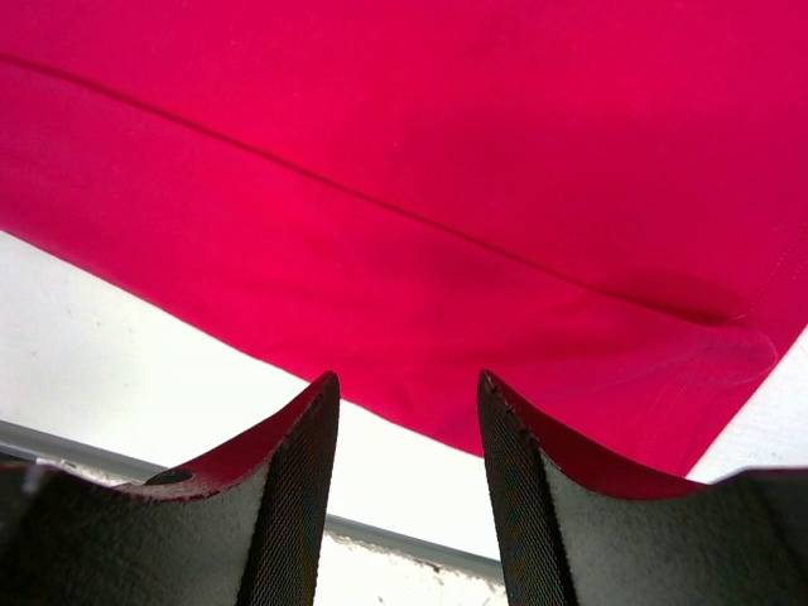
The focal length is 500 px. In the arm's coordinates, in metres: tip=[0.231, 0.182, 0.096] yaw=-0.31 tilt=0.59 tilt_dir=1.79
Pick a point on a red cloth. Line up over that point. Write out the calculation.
Red cloth: pixel (399, 195)
Going straight down, the gripper lands at: (471, 286)
Offset right in the image ≈ -0.034 m
Offset up in the image ≈ 0.038 m
Image right, in the arm's axes = (cos(yaw), sin(yaw)) = (cos(-0.31), sin(-0.31)) = (0.952, -0.305)
Image up, in the arm's axes = (-sin(yaw), cos(yaw)) = (0.305, 0.952)
Move = offset right × image right + offset up × image up = -0.034 × (0.952, -0.305) + 0.038 × (0.305, 0.952) = (-0.021, 0.047) m
Goal = tip + move = (0.231, 0.182) + (-0.021, 0.047) = (0.210, 0.229) m
Length of the move = √((-0.021)² + 0.047²) = 0.051 m
Lined up before the move (within 0.02 m)? 0.051 ≥ 0.02, so no
